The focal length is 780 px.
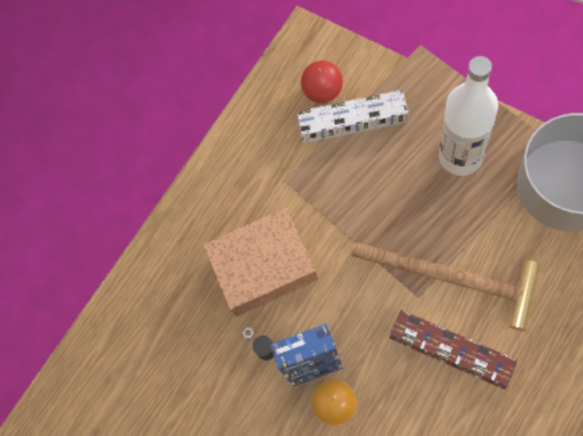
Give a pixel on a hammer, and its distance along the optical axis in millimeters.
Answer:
[465, 279], 1256 millimeters

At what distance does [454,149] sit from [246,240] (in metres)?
0.367

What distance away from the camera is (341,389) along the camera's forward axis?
1188 millimetres

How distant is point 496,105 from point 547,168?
0.218 m

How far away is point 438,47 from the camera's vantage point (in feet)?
7.371

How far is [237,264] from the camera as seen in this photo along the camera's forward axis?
1.277 meters

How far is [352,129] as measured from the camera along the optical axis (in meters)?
1.373

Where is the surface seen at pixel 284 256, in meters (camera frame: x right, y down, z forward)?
(-0.012, 0.063, 1.272)

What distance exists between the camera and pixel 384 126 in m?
1.385

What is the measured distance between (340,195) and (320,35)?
0.324 m

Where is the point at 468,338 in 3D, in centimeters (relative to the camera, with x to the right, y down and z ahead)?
(27.2, 18.6, 121.5)

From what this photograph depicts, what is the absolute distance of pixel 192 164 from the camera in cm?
140.8

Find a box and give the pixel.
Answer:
(306,356)

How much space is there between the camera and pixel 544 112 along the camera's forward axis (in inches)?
84.40

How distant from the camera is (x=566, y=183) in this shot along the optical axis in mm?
1310
